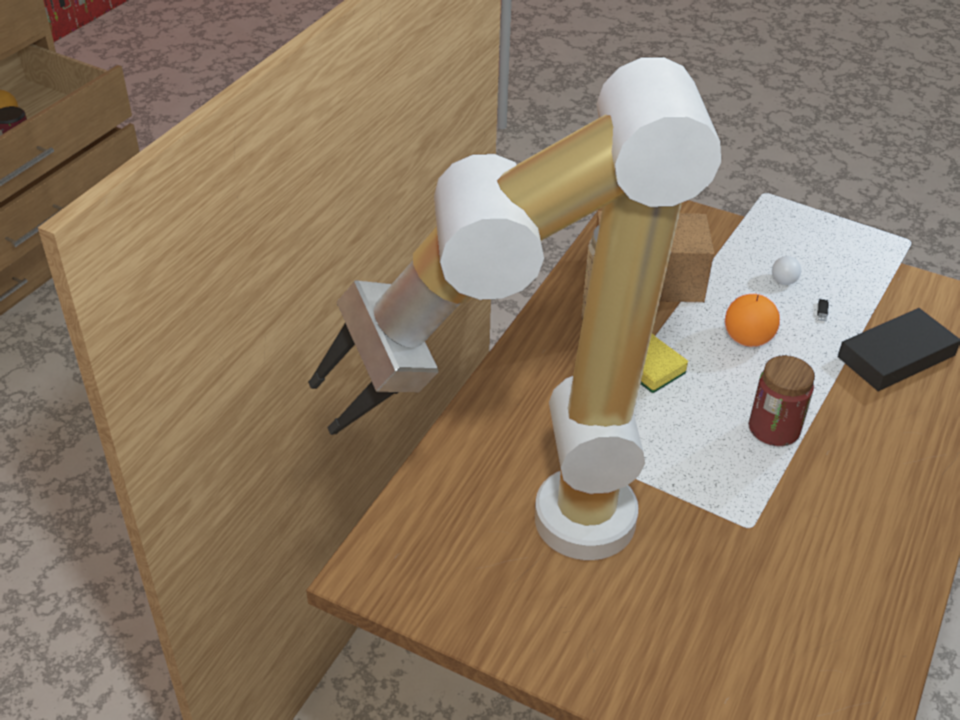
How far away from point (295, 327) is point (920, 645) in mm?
873

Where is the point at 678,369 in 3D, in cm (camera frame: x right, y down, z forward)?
(26.6, 1.3, 157.1)

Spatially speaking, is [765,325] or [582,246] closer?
[765,325]

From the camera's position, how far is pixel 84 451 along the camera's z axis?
2.51 metres

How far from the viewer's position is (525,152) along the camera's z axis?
11.138 feet

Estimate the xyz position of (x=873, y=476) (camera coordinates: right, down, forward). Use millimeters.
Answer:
(491, 145, 1464)

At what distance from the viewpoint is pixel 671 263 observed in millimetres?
1656

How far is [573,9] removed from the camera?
13.313ft

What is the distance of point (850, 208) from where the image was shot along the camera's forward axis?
3220 mm

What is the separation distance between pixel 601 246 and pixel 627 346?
11.4cm

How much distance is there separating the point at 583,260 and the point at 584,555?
0.57 meters

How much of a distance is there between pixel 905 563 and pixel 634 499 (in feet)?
1.06

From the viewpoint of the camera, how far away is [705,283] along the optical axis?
5.510 feet

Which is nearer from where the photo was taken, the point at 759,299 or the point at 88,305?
the point at 88,305

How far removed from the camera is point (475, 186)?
104.4 cm

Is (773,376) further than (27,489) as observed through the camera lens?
No

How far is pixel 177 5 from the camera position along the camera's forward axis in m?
4.03

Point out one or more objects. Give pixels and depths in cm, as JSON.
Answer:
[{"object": "plug", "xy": [822, 309], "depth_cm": 168.6}, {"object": "ball", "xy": [786, 270], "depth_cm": 170.9}]
